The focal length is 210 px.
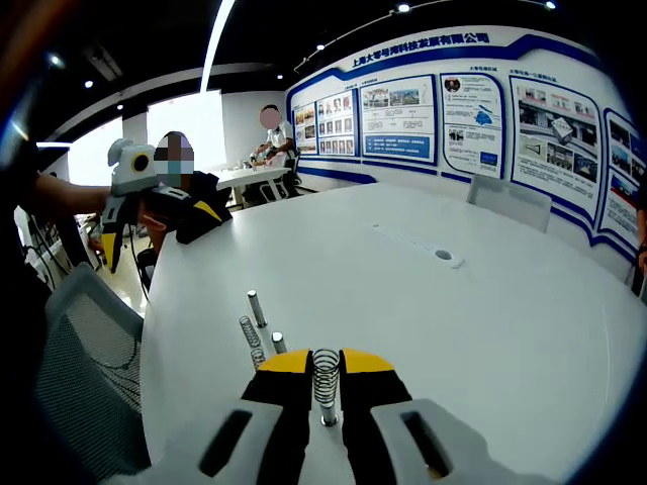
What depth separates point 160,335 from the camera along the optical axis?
240 millimetres

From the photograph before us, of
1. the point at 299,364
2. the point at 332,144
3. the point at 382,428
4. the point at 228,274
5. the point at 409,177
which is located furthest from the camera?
the point at 332,144

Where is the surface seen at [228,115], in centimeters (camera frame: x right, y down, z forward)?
(-207.7, -284.2, 350.8)

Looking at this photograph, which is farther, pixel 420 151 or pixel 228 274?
pixel 420 151

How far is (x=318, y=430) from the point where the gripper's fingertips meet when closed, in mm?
111

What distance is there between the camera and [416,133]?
1.98m

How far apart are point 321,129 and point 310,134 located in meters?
0.42

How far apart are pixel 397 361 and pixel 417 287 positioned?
0.502ft

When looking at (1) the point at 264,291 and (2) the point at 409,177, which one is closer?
(1) the point at 264,291

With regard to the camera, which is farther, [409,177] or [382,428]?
[409,177]

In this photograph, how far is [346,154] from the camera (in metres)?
3.08

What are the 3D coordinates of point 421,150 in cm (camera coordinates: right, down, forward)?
(103.8, -110.9, 201.9)

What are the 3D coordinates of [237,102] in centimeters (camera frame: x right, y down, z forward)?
(-193.9, -317.4, 348.2)

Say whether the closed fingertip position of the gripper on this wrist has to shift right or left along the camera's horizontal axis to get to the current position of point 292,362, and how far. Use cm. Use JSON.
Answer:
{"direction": "left", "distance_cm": 2.0}

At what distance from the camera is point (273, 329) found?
0.27 metres

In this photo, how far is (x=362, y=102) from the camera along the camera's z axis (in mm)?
2403

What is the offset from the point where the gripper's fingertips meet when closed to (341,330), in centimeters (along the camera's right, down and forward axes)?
(1.4, 4.5, 14.1)

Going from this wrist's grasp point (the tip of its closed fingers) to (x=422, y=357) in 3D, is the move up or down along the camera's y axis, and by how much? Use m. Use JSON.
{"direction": "down", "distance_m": 0.067}

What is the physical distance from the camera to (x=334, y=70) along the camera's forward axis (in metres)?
2.53

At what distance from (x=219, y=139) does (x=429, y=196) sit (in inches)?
170.97

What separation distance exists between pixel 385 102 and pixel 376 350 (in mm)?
2784

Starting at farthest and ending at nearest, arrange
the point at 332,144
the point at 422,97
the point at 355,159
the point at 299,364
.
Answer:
1. the point at 332,144
2. the point at 355,159
3. the point at 422,97
4. the point at 299,364

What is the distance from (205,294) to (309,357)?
1.049 ft

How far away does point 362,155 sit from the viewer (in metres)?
2.81

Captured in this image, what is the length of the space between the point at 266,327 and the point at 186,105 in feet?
16.09

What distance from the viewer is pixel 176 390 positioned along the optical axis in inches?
6.53

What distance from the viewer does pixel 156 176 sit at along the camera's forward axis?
215 mm
